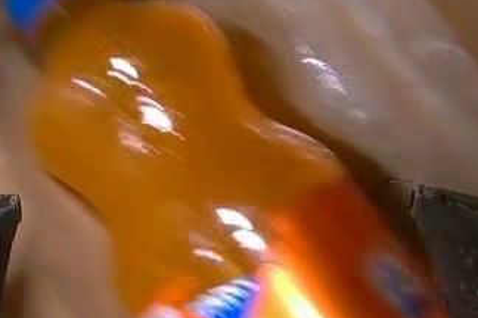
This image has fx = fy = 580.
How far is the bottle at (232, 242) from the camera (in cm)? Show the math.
True span ~ 4.8 cm
Opposite edges: (125, 305), (347, 175)
Span in the image = sqrt((347 - 125)**2 + (305 - 175)**2) = 257 px
Distance = focal length * true span / span in the image = 580 * 4.8 / 257 = 10.8 cm
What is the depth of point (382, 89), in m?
0.115
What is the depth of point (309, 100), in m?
0.123
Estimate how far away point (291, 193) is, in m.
0.107
